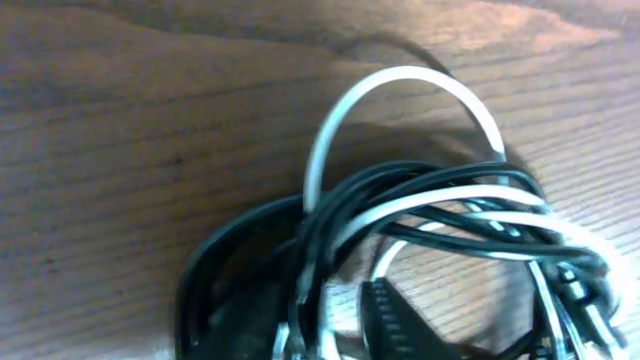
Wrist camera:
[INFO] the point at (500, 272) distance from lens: 12.5 centimeters
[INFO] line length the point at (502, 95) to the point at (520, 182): 3.0 centimeters
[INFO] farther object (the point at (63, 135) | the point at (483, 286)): The point at (483, 286)
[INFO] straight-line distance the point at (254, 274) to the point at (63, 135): 5.7 centimeters
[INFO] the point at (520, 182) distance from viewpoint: 11.1 centimeters
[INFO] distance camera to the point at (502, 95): 11.1 centimeters
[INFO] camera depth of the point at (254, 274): 9.2 centimeters
